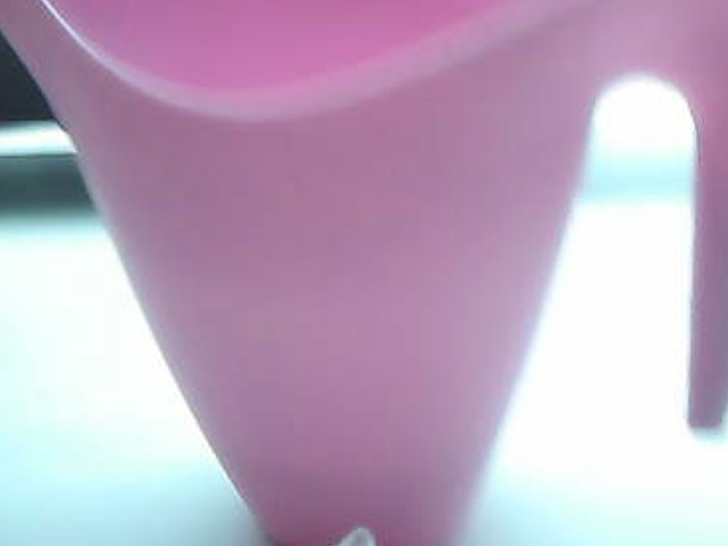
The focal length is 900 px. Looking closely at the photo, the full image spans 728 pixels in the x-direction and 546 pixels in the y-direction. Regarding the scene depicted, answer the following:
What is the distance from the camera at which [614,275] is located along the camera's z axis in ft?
1.537

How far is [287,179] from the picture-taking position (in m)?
0.209

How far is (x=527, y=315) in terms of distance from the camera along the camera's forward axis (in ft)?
0.826

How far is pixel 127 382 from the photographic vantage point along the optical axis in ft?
1.364

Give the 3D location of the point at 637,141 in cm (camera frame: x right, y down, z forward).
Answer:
(19.2, -9.2, 62.0)

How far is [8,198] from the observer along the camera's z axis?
0.603 meters

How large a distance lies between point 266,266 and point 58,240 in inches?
14.13

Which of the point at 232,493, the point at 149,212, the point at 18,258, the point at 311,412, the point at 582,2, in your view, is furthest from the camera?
the point at 18,258

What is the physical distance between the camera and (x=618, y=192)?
0.552 metres

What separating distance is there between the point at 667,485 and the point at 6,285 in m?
0.357

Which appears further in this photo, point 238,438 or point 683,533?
point 683,533

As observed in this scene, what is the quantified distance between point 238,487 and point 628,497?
14.3 cm

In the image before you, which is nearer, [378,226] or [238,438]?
[378,226]

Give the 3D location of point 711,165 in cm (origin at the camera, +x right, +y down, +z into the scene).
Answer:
(9.4, -2.9, 23.9)

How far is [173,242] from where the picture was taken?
9.05 inches

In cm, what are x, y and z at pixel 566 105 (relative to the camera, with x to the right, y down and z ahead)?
(4.8, -4.0, 21.0)

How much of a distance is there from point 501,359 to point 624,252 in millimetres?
256

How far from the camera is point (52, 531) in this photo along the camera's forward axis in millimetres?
340

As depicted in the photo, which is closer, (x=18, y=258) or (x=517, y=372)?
(x=517, y=372)

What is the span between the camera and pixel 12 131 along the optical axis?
64.8 centimetres

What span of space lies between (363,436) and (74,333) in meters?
0.243

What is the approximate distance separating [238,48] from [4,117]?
0.404m

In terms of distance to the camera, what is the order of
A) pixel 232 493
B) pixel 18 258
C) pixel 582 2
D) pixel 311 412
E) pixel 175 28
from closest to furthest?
pixel 582 2
pixel 311 412
pixel 175 28
pixel 232 493
pixel 18 258
